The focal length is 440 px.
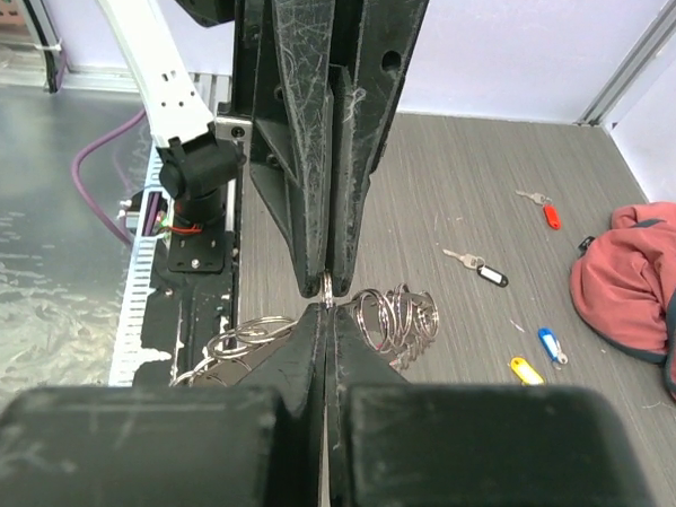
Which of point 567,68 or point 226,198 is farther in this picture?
point 567,68

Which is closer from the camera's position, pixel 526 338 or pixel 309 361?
pixel 309 361

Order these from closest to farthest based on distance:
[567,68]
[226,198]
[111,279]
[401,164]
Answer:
[111,279] → [226,198] → [401,164] → [567,68]

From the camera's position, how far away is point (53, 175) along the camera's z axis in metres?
0.619

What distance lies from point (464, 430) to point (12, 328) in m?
0.603

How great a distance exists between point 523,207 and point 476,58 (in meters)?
0.290

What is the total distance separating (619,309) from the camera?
23.34 inches

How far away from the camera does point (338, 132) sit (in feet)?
0.521

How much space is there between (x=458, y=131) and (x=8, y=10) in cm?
80.0

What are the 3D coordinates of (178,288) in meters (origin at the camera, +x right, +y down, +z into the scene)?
(-0.200, 0.044, 0.553)

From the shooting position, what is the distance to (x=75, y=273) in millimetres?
543

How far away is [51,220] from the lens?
1.900 feet

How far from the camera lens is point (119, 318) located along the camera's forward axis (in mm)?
521

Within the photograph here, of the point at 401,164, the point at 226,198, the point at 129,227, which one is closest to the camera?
the point at 129,227

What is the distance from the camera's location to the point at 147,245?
582 millimetres

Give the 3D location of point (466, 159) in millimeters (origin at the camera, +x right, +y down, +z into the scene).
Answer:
(224, -163, 775)

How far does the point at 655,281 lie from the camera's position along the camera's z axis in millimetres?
607

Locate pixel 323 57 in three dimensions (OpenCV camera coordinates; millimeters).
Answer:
(-5, -65, 147)

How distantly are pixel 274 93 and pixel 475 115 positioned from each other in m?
0.850

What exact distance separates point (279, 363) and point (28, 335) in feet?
1.733

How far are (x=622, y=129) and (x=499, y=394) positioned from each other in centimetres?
103.9

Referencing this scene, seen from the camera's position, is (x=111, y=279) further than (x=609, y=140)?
No

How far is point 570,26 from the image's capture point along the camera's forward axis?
768mm
